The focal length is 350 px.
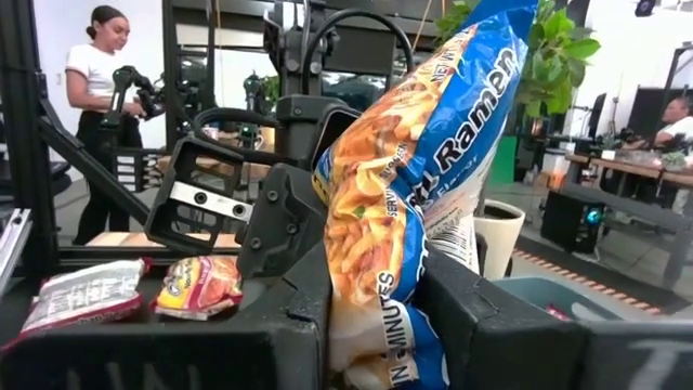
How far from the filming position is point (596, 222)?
2987 mm

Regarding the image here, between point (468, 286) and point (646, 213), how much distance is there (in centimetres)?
344.6

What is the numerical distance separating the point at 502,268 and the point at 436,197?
0.514 m

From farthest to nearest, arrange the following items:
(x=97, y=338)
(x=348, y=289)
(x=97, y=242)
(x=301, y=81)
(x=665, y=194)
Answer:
1. (x=665, y=194)
2. (x=97, y=242)
3. (x=301, y=81)
4. (x=348, y=289)
5. (x=97, y=338)

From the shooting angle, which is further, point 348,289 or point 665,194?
point 665,194

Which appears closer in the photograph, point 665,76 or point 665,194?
point 665,194

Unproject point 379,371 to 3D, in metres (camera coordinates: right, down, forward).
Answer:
(0.008, 0.041, 0.081)

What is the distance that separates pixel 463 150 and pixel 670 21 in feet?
17.462

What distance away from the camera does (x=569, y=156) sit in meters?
3.418

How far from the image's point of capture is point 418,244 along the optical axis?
8.3 cm

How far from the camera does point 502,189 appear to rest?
198.45 inches

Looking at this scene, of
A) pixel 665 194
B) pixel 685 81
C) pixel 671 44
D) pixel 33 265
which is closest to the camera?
pixel 33 265

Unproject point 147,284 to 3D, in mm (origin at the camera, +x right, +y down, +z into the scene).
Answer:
(-285, 134, 509)

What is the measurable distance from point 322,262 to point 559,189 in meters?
3.804

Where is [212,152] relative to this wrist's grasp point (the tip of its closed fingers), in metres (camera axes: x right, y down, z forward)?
(-0.080, -0.040, 0.077)

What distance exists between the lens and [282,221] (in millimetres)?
171

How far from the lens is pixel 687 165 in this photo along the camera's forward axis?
8.095 feet

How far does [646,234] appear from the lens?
9.329 ft

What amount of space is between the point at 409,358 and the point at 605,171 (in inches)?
160.76

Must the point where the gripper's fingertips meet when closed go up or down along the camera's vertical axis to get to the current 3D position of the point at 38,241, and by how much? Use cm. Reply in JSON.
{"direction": "down", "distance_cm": 5.3}

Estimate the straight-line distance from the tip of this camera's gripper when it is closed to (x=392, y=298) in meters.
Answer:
0.033

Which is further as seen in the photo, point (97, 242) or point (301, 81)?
point (97, 242)

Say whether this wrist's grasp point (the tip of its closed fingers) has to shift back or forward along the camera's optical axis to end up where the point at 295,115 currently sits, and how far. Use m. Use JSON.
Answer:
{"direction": "forward", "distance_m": 0.156}

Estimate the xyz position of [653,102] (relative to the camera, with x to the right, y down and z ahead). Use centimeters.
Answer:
(301.0, -87.3, 339.0)

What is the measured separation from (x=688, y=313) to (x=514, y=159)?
3.356 meters

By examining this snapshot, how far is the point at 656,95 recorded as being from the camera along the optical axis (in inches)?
132.91

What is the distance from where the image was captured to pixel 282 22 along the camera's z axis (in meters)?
0.404
